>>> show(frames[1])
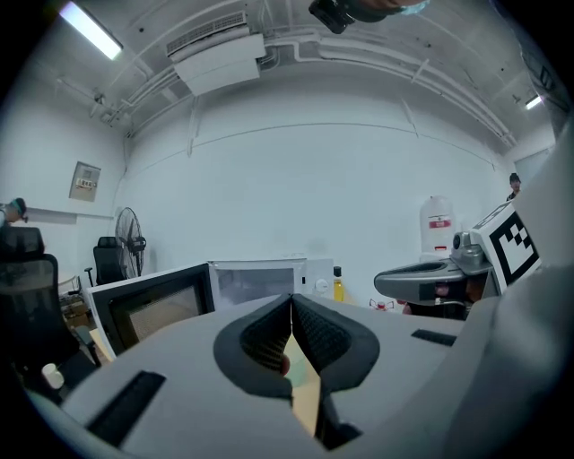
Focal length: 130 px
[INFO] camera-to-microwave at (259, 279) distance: 0.683 meters
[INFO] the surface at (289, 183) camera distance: 1.100 meters
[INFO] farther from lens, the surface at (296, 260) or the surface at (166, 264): the surface at (166, 264)
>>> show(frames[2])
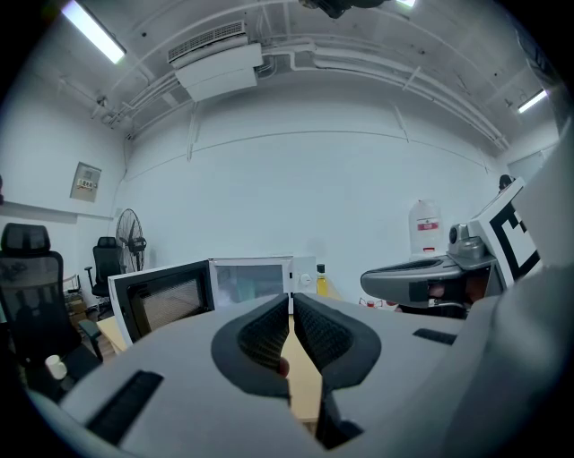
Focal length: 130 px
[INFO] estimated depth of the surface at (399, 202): 1.107 meters
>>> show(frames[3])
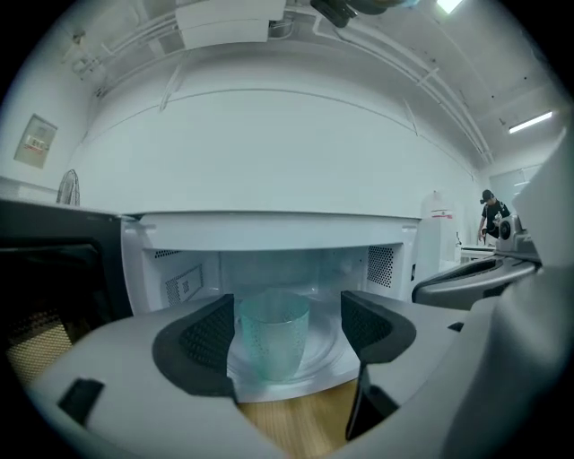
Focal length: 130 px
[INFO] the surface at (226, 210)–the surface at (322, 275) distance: 0.318 meters
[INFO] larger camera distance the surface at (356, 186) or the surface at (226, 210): the surface at (356, 186)
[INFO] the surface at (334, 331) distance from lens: 0.201 meters
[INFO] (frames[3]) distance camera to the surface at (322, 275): 0.346 meters
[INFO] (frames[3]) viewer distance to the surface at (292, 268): 0.374 meters
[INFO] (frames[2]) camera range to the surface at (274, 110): 1.261 meters
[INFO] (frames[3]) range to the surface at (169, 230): 0.086 meters
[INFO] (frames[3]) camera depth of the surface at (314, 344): 0.181 meters
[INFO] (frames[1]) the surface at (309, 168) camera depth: 1.094 meters
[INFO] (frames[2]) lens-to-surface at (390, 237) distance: 1.091 meters
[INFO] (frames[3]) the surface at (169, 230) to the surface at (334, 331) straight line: 0.279 meters
